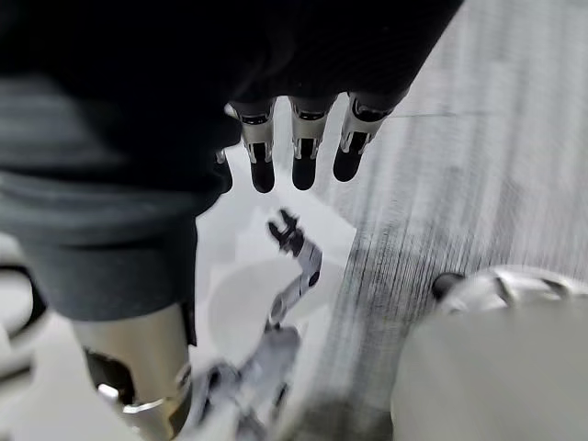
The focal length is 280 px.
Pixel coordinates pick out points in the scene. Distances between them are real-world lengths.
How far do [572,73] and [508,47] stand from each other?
115 mm

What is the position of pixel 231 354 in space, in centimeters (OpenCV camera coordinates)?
(-5.6, 12.8, 28.4)

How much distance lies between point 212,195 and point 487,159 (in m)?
0.59

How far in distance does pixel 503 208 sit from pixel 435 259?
141mm

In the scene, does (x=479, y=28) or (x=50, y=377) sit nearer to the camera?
(x=50, y=377)

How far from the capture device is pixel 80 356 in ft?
0.51

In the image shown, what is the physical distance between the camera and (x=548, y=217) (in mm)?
447

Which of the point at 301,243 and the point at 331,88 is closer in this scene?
the point at 331,88

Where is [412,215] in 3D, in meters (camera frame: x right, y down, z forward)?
(0.248, -0.030, 0.538)

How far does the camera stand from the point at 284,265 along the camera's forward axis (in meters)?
0.33

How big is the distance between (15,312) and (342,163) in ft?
0.58

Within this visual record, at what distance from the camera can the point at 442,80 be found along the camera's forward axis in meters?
0.54

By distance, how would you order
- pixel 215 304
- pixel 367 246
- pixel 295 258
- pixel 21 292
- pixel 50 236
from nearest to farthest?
pixel 50 236, pixel 21 292, pixel 215 304, pixel 295 258, pixel 367 246

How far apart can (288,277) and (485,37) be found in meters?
0.59

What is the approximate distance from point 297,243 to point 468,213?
1.156 ft

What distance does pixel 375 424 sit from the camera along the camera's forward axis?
516mm

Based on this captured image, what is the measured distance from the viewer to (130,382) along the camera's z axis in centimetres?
6.5

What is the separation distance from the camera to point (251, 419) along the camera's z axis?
36.1 cm

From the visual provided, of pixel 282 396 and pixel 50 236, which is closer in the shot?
pixel 50 236

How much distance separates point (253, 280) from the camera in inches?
11.18

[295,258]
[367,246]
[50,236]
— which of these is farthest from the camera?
[367,246]

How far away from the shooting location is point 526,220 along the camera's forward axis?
0.46 metres

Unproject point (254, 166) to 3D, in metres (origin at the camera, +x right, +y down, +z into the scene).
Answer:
(-0.017, -0.034, 0.147)
